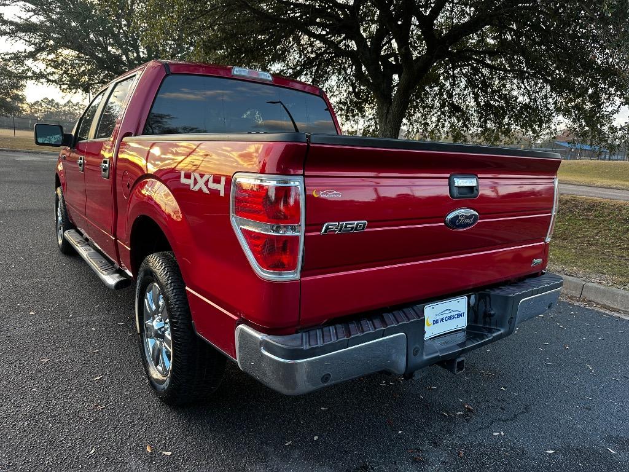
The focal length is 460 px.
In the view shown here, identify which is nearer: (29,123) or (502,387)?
(502,387)

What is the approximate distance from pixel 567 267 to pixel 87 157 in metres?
5.58

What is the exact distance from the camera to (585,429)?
264 cm

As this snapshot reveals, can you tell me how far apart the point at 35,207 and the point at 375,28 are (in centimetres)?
904

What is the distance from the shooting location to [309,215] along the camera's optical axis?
1.80 m

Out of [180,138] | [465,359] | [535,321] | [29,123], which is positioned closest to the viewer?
[180,138]

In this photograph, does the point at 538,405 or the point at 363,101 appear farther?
the point at 363,101

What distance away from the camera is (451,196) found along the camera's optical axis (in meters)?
2.28

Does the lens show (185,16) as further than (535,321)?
Yes

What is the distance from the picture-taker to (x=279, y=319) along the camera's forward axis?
72.7 inches

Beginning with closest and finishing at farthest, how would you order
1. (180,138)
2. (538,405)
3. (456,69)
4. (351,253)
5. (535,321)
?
1. (351,253)
2. (180,138)
3. (538,405)
4. (535,321)
5. (456,69)

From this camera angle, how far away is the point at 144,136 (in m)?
2.81

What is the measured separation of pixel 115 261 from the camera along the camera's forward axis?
347 cm

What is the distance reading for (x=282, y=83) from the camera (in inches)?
150

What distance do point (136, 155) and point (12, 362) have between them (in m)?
1.62

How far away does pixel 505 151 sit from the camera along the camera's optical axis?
8.13ft

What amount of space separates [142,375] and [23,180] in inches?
470

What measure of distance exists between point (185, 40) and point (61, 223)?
20.8 ft

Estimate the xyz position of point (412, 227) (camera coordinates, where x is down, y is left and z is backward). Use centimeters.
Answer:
(-4, -47, -216)

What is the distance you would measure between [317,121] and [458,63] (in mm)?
8560

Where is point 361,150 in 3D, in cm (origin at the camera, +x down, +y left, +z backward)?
(-36, -20, -190)

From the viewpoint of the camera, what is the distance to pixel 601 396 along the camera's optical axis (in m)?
3.01

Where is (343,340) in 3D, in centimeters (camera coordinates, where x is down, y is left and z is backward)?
(44, -12, -193)
